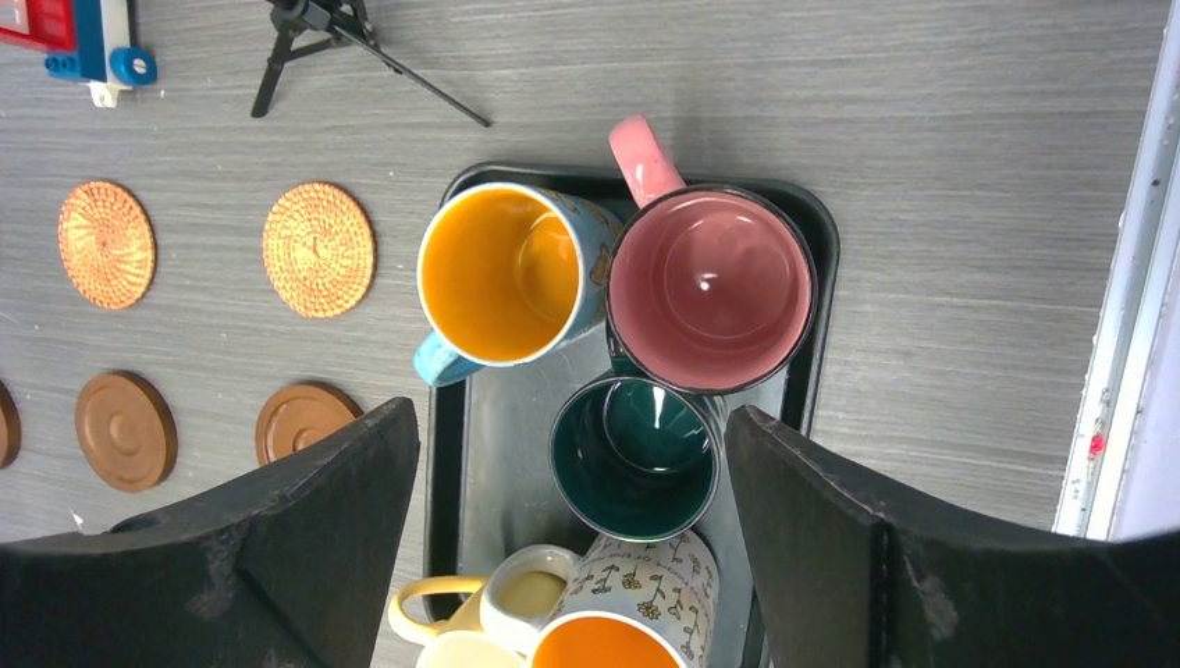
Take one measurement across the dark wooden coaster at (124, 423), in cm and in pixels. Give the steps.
Physical size ≈ 10.7 cm
Edge pixels: (98, 376), (152, 484)
Size in the image = sqrt((152 - 98)^2 + (484 - 376)^2) = 121 px
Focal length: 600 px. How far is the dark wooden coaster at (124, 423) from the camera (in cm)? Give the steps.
Depth = focal length * physical size / size in the image = 600 * 10.7 / 121 = 53.1 cm
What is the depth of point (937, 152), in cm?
31.7
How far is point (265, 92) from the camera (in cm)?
41.2
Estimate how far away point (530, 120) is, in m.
0.381
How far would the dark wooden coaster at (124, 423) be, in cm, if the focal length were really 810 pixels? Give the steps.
Depth = focal length * physical size / size in the image = 810 * 10.7 / 121 = 71.6 cm
